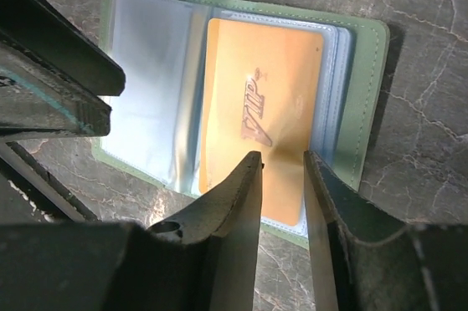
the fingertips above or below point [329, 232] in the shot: above
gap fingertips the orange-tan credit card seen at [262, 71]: 3.8 cm
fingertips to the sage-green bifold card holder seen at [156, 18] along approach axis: 7.4 cm
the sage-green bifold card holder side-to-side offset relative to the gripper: left by 6.6 cm
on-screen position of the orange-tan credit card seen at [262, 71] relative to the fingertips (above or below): above
